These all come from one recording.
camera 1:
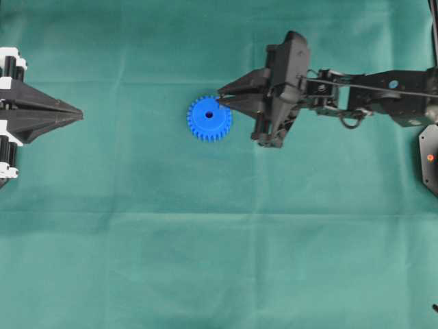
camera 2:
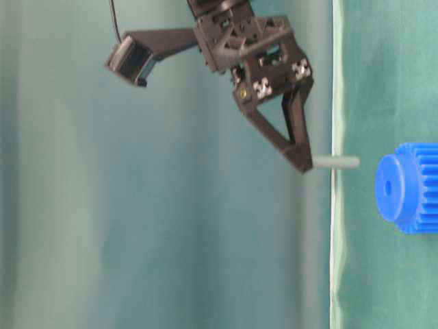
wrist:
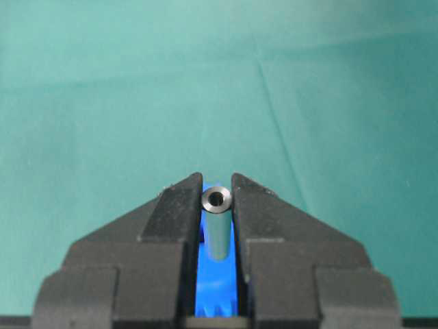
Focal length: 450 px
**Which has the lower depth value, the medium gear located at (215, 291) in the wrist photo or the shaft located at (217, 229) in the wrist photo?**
shaft

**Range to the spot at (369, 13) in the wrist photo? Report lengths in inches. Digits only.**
16.1

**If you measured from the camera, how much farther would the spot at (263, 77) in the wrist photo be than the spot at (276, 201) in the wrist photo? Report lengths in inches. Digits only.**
9.5

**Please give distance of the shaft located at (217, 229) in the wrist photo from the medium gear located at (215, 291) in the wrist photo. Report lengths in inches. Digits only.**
3.3

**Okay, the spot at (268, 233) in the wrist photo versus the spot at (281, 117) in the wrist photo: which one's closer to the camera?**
spot at (268, 233) in the wrist photo

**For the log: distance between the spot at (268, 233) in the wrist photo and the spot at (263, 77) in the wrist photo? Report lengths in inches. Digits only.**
11.0

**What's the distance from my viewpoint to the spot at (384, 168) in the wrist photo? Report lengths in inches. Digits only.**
12.4

